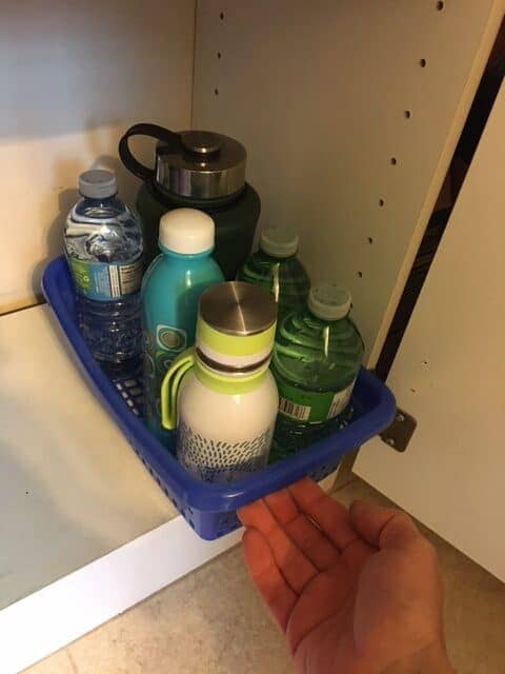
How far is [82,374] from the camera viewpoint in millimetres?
775

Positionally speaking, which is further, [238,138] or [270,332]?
[238,138]

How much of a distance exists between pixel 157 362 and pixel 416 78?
0.34m

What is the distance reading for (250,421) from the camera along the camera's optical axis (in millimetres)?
558

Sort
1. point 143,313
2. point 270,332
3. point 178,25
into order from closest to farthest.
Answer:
point 270,332
point 143,313
point 178,25

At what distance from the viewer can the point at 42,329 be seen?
2.69 ft

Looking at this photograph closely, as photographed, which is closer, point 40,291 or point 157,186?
point 157,186

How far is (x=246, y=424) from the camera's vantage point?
557 millimetres

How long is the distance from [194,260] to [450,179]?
28cm

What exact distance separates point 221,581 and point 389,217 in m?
0.46

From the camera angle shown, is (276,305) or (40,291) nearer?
(276,305)

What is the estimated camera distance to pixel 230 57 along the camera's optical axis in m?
0.74

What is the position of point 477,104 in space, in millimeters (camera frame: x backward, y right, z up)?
(-591, 200, 207)

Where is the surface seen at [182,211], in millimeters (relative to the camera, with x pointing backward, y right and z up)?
(-571, -60, 108)

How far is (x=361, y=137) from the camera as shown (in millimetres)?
628

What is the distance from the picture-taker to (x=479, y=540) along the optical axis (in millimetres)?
708

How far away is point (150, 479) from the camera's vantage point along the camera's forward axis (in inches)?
27.0

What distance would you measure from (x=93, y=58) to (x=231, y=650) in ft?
2.20

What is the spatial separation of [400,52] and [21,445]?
1.74 feet

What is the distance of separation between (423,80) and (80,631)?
24.9 inches

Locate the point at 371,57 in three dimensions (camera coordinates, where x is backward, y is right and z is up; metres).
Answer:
(-0.59, 0.11, 0.25)

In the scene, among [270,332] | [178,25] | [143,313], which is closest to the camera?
[270,332]

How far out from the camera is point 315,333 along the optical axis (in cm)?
64
